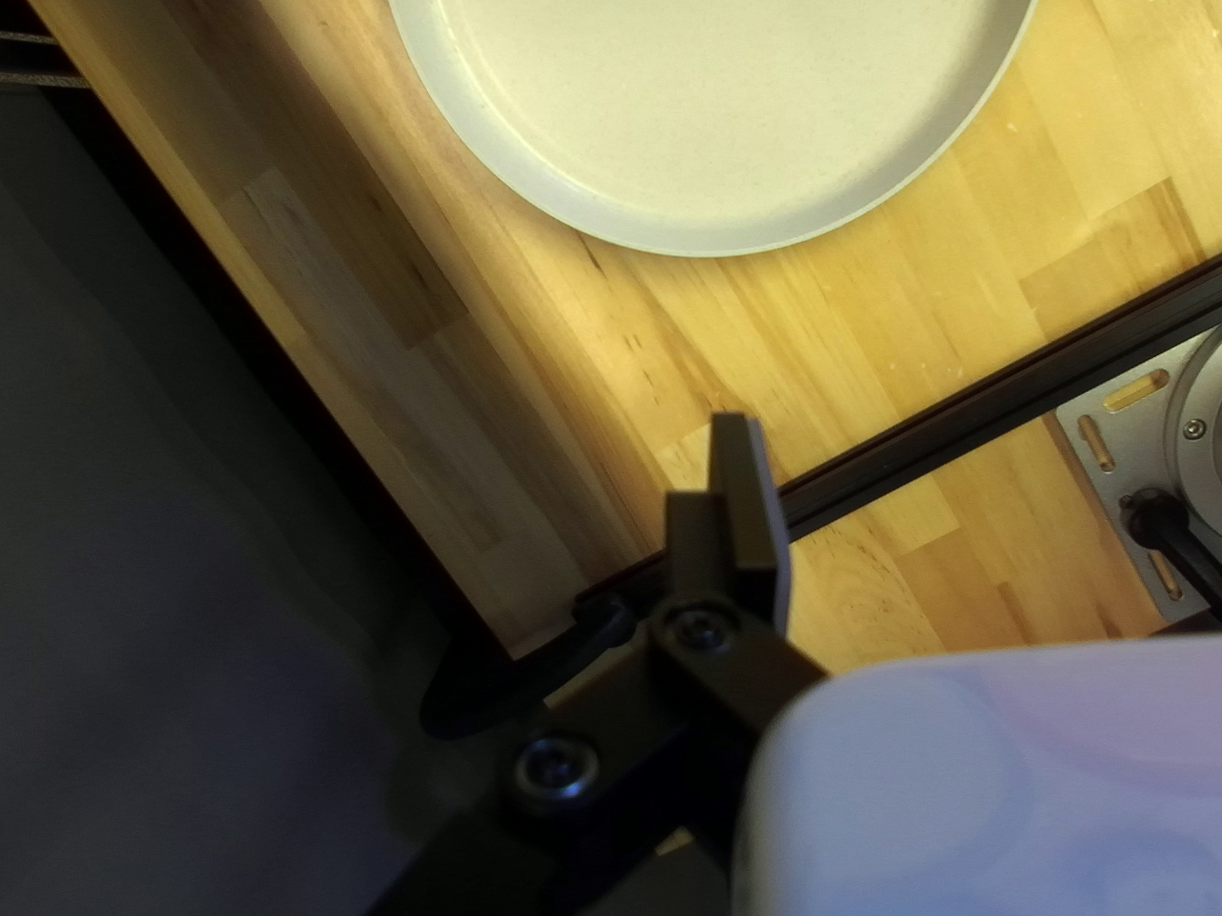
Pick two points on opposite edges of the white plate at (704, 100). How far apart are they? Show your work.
Actual size ~ 21.3 cm
Opposite edges: (437, 105), (980, 105)
Apparent size = 980 - 437 = 543 px
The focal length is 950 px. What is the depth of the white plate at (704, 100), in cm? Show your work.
Distance from the camera = focal length * actual size / apparent size = 950 * 21.3 / 543 = 37.3 cm
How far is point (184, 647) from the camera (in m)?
0.412
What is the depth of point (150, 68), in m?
0.396
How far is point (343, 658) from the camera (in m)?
0.481
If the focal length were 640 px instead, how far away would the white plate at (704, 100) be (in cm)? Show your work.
Distance from the camera = focal length * actual size / apparent size = 640 * 21.3 / 543 = 25.1 cm
